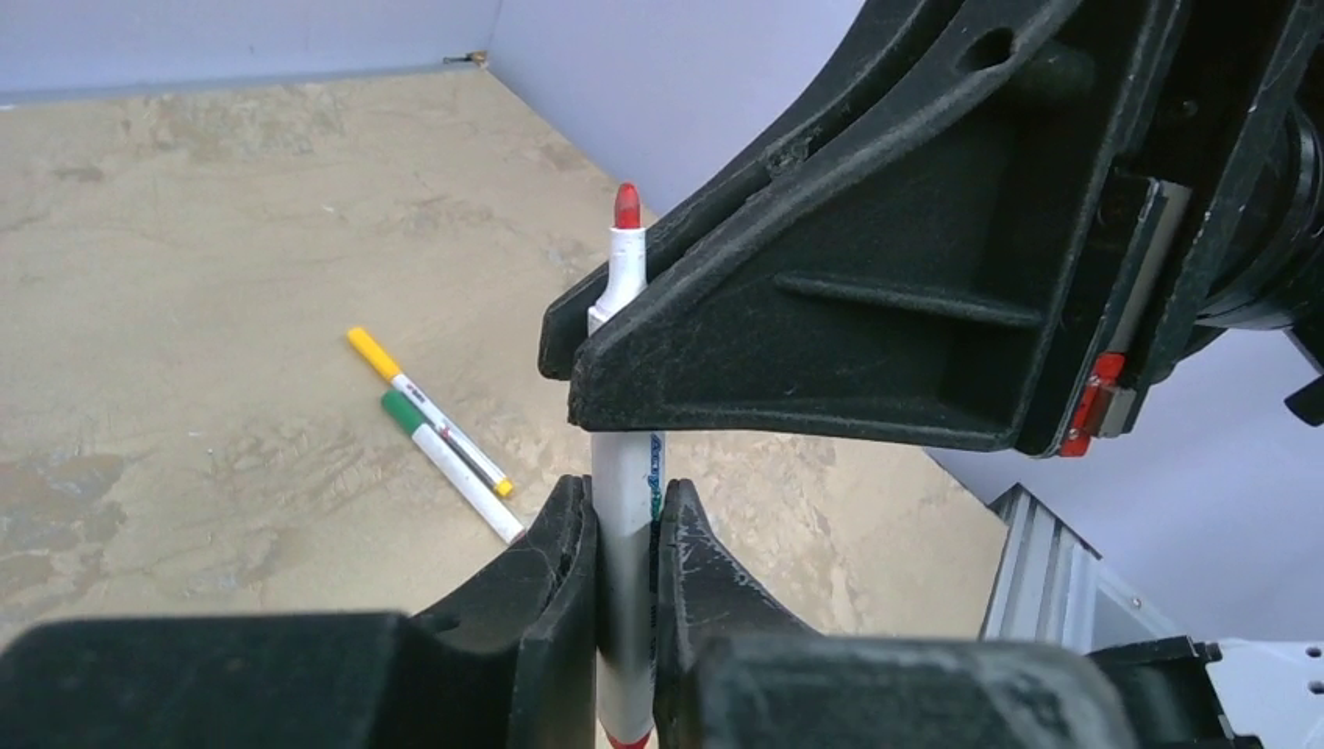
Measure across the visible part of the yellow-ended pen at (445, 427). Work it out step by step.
Actual size ≈ 14.3 cm
Edges: (350, 329), (509, 493)
Size in pixels = sqrt((509 - 350)^2 + (493 - 329)^2) = 228 px
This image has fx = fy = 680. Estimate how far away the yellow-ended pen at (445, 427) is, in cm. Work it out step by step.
Distance = focal length * actual size / size in pixels = 680 * 14.3 / 228 = 42.6 cm
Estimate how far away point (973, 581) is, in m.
0.54
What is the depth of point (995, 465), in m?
0.65
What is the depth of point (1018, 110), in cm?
10.5
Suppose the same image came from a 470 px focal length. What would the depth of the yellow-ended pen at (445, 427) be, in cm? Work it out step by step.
Distance = focal length * actual size / size in pixels = 470 * 14.3 / 228 = 29.5 cm
